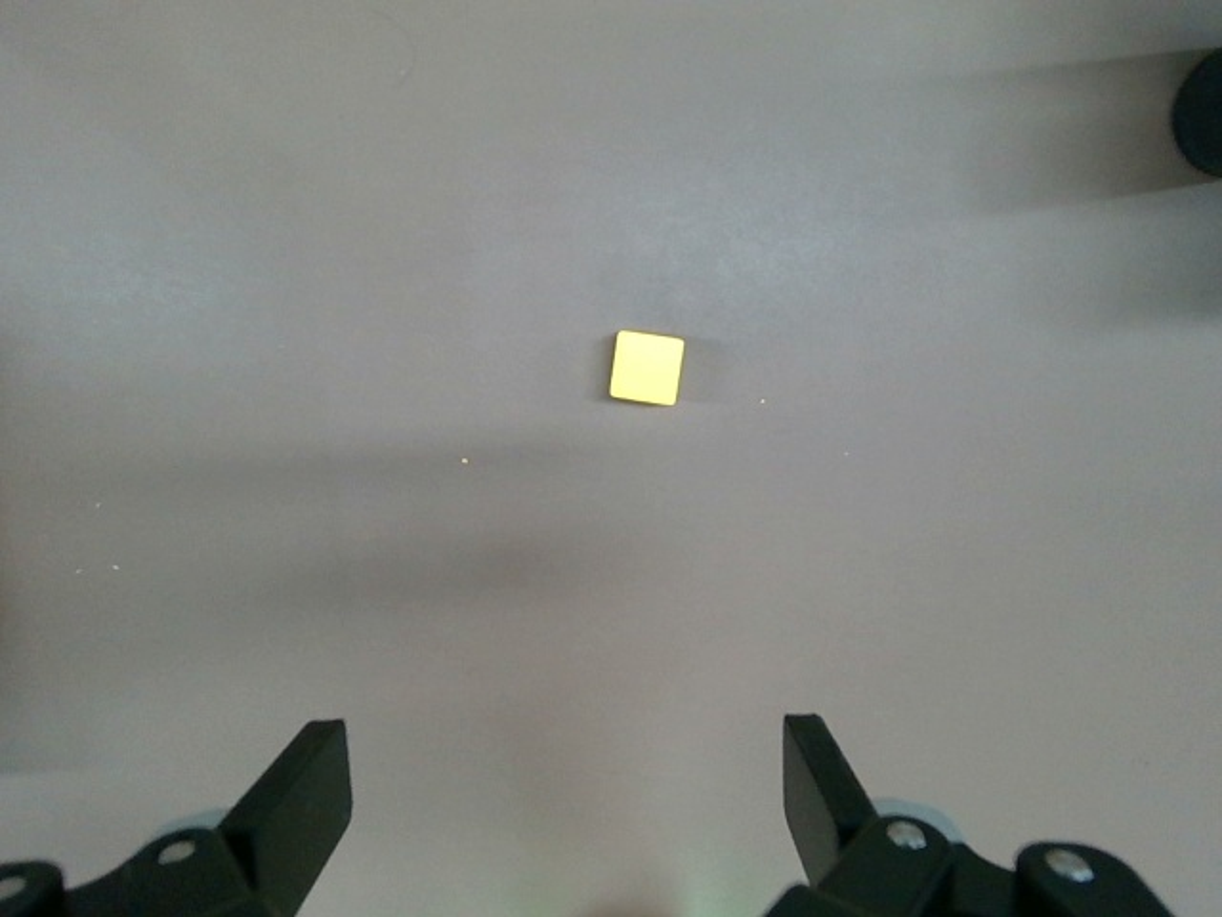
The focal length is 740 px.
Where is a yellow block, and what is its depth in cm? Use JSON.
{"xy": [646, 363], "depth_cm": 55.7}
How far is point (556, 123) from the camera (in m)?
0.550
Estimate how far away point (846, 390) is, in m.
0.584
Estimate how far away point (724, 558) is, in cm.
60.9
